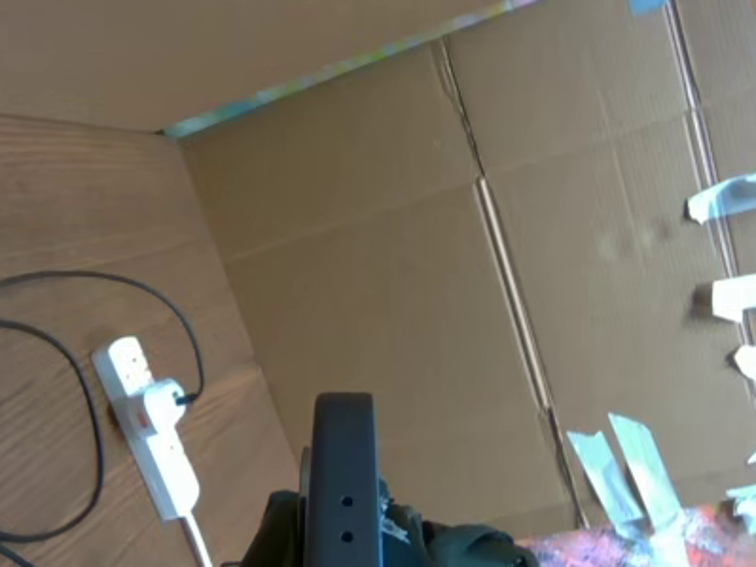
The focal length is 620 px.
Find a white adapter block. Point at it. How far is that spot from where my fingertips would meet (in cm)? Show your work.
Where the fingertips would meet: pixel (342, 529), depth: about 9.5 cm
White adapter block: pixel (143, 397), depth: about 64.4 cm
Ahead = object depth - fingertip depth = 64.4 - 9.5 = 54.9 cm
Right of the fingertips: about -21.4 cm
Down from the fingertips: about 5.6 cm
Total distance = sqrt(ahead^2 + right^2 + down^2) = sqrt(54.9^2 + (-21.4)^2 + 5.6^2) = 59.2 cm
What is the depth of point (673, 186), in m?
0.879
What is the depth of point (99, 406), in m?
0.638
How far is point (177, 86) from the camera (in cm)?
74.1
